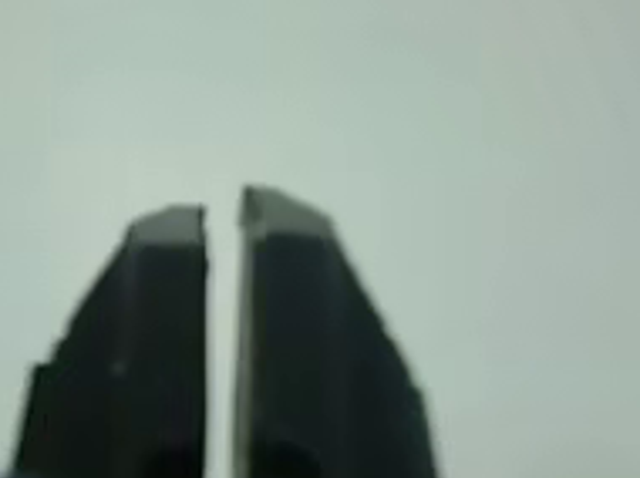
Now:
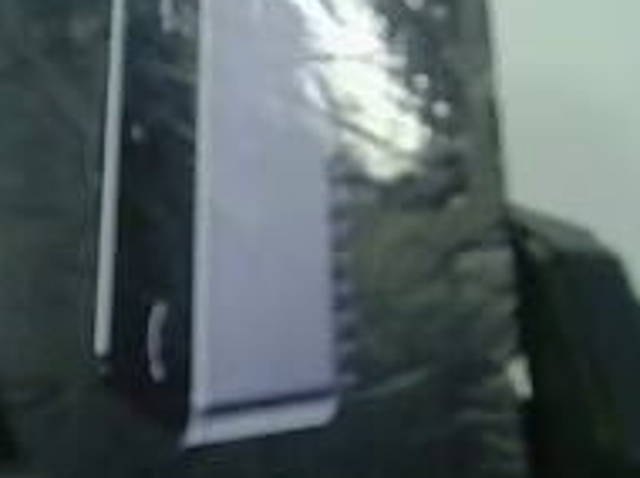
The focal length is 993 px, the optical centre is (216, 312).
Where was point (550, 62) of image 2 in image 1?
[455, 286]
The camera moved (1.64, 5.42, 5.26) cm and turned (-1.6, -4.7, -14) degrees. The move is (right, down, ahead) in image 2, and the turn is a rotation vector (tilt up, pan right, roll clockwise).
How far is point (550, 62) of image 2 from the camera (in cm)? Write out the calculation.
Match in image 1: (455, 286)
Lens distortion: small
Corrected for the turn = (455, 286) rotated by (1.6, 4.7, 14) degrees = (545, 328)
Parallax in y = 328 - 62 = 266 px
Pixels from centre = 328 - 312 = 16 px
Depth = (focal length * move down - pixels from centre * move ahead) / parallax = (993 * 5.42 - 16 * 5.26) / 266 = (5382.06 - 84.16) / 266 = 5297.9 / 266 = 19.9 cm
